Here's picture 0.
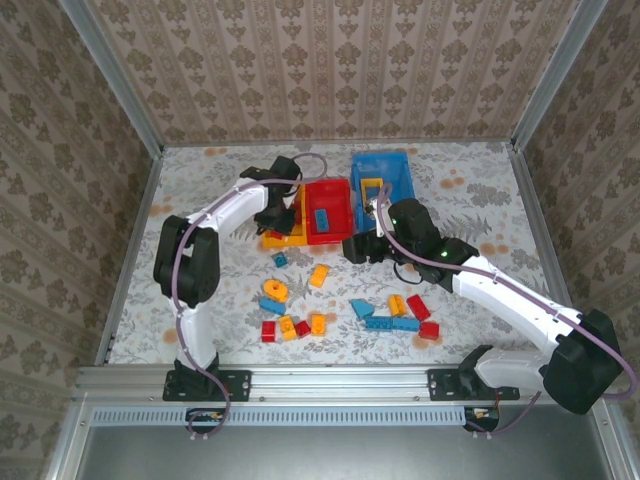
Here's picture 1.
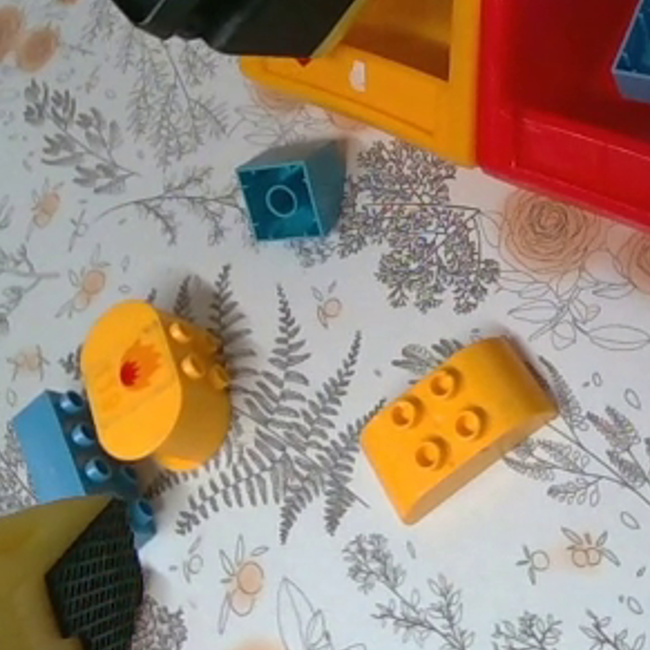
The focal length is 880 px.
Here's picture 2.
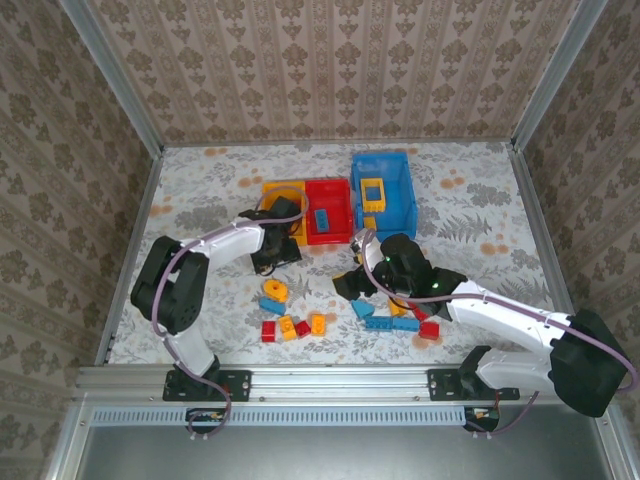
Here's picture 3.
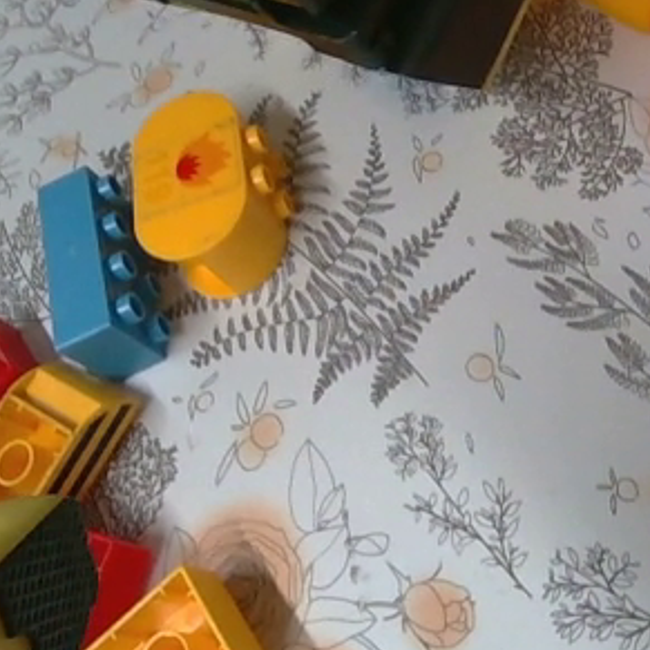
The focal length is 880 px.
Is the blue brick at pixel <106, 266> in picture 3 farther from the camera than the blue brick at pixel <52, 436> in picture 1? no
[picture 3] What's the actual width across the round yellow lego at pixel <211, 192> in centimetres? 5.0 cm
